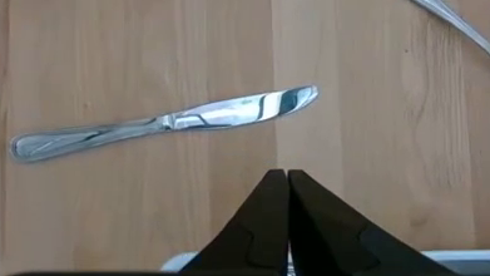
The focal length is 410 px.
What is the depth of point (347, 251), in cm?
6.5
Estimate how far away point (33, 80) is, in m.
0.281
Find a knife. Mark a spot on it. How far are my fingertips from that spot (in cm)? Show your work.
Where the fingertips would meet: at (281, 187), depth ≈ 10.9 cm
Knife: at (248, 109), depth ≈ 28.6 cm
Ahead = object depth - fingertip depth = 28.6 - 10.9 = 17.7 cm
Right of the fingertips ≈ -0.6 cm
Down from the fingertips ≈ -2.5 cm
Total distance = √(ahead² + right² + down²) = √(17.7² + (-0.6)² + (-2.5)²) = 17.9 cm
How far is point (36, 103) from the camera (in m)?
0.280
